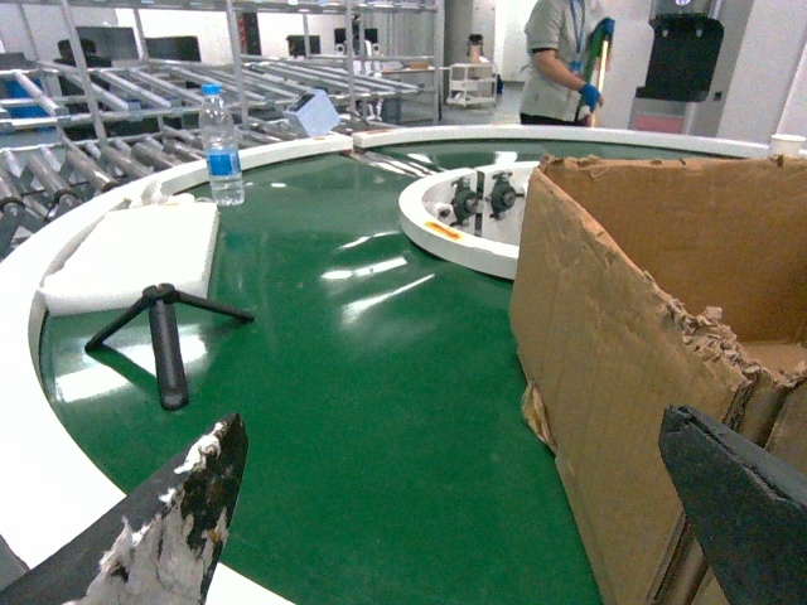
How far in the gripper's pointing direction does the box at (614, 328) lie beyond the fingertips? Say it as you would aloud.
fifteen centimetres
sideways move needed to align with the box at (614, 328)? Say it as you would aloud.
ten centimetres to the right
